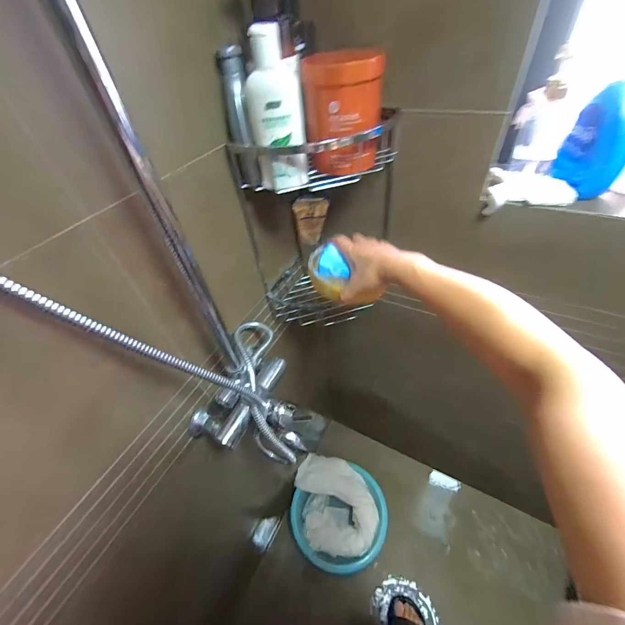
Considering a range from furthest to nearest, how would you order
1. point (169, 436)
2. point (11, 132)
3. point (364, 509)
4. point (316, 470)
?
1. point (316, 470)
2. point (364, 509)
3. point (169, 436)
4. point (11, 132)

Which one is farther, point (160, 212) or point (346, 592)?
point (346, 592)

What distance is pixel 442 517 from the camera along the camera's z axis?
1261mm

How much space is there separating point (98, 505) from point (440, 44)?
802 millimetres

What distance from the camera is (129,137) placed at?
0.265 m

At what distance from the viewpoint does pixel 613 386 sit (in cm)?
24.1

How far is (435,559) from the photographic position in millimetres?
1168

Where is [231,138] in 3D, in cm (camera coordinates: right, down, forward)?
(-11.6, -24.9, 44.1)

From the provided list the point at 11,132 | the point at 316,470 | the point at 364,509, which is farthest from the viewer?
the point at 316,470

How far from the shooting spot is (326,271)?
48.1 centimetres

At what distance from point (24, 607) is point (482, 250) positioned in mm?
848

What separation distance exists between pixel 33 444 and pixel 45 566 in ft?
0.501

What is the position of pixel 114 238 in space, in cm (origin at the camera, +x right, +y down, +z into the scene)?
(-23.0, -8.6, 35.8)

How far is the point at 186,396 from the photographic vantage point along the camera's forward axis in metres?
0.542

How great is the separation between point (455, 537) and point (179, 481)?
111.1cm

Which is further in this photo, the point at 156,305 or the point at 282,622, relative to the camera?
the point at 282,622

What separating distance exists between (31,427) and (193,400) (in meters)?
0.219

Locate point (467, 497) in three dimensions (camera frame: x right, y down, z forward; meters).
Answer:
(0.628, 0.753, 1.251)

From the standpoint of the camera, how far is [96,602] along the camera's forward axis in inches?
20.97

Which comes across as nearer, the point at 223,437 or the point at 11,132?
the point at 11,132

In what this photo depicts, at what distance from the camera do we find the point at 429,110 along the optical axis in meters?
0.469

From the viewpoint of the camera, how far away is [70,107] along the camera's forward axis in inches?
11.23

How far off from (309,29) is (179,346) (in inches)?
19.66
